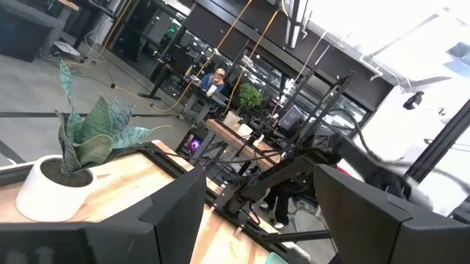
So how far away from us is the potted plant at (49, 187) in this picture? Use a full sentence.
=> The photo places the potted plant at (49, 187) at a depth of 376mm.
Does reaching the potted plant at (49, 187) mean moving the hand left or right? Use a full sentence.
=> For alignment with the potted plant at (49, 187), the direction of travel is left.
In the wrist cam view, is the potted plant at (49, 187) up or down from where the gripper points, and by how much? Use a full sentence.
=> In the gripper's frame, the potted plant at (49, 187) sits relative to its pointing line, up or down, at 153mm down.
